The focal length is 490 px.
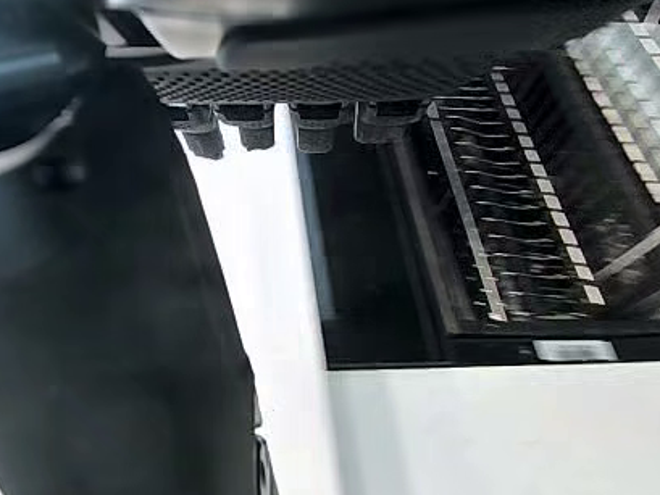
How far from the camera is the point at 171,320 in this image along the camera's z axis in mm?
62

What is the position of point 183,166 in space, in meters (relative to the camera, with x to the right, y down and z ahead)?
(-0.020, -0.011, 0.063)

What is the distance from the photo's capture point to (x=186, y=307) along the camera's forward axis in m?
0.063

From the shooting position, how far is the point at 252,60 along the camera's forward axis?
0.060 metres

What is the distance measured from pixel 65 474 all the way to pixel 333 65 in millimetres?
64

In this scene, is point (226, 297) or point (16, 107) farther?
point (226, 297)

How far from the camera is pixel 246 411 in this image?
76mm

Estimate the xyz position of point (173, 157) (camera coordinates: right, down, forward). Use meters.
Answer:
(-0.020, -0.012, 0.060)

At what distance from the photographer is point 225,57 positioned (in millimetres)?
59

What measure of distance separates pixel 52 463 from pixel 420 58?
0.069 meters

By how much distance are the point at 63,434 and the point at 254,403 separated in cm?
3.4

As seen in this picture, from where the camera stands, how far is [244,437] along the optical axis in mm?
76

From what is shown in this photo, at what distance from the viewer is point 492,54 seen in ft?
0.206

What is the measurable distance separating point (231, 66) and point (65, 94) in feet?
0.069

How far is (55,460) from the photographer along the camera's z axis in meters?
0.058

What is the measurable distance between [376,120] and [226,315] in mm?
67

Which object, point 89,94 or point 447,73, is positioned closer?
point 89,94

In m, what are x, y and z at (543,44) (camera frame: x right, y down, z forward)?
(0.026, -0.025, 0.062)

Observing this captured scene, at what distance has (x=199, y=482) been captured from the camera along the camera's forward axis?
0.068 meters
